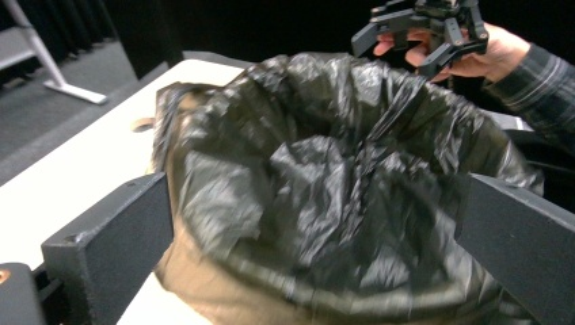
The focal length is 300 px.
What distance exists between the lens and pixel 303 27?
1.360 metres

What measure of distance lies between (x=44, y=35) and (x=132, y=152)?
2.194 meters

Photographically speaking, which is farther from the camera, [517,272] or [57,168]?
[57,168]

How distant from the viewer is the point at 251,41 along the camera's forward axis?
153.0cm

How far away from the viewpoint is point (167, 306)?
0.311 m

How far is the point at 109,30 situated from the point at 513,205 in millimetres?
2911

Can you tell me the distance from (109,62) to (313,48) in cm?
159.2

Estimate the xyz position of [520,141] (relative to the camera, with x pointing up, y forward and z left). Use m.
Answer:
(0.034, 0.462, -0.368)

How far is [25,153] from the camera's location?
1.473 metres

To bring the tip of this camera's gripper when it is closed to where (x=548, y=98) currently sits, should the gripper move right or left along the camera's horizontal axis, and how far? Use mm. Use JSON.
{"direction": "right", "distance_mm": 320}

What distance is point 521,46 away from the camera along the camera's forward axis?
0.368 m

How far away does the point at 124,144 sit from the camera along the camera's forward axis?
1.634 ft

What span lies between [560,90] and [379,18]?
24.2 centimetres

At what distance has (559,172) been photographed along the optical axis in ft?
1.407

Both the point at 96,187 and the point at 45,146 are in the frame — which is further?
the point at 45,146

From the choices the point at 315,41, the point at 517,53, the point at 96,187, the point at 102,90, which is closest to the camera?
the point at 517,53

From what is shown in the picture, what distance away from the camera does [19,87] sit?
6.272ft

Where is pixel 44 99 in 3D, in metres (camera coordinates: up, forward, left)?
(0.392, 1.809, 1.510)

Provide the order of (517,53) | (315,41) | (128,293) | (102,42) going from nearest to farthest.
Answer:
(128,293) → (517,53) → (315,41) → (102,42)

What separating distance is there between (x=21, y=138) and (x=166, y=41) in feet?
3.046

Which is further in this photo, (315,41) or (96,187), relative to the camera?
(315,41)

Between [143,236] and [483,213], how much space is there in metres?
0.092

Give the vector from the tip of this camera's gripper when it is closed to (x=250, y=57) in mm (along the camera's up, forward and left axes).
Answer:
(583, 1494, 214)

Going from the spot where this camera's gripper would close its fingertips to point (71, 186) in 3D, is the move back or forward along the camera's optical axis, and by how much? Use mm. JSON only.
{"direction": "forward", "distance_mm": 319}

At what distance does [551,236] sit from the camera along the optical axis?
6.4cm

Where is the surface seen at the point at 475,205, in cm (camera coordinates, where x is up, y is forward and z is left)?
(-1.2, 8.5, -5.4)

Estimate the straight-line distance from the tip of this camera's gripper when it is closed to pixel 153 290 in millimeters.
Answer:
293
